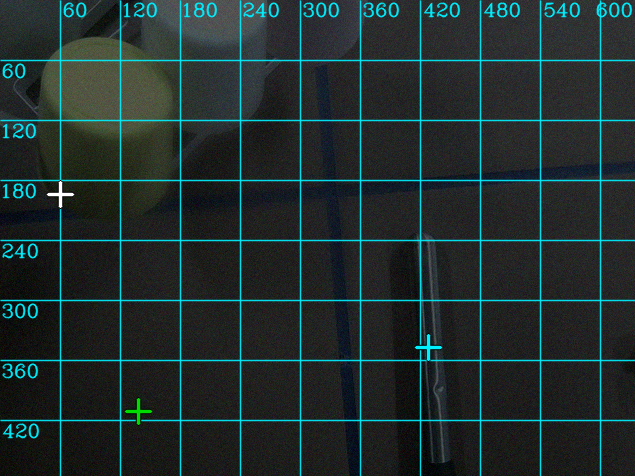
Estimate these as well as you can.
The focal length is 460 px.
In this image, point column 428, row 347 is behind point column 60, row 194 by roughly 9.5cm.
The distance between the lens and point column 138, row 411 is 36.2cm.
